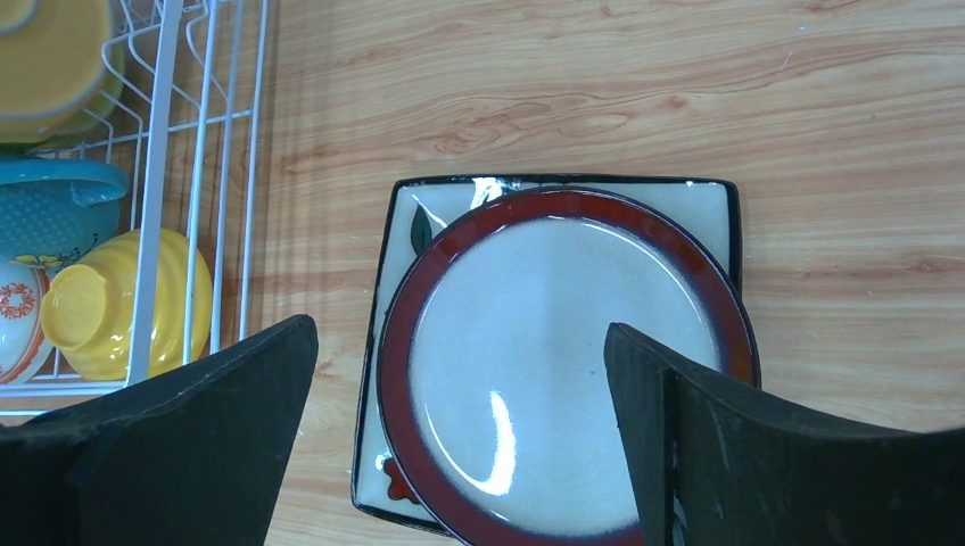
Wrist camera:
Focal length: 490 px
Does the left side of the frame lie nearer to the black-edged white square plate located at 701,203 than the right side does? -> no
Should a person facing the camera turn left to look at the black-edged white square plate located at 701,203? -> yes
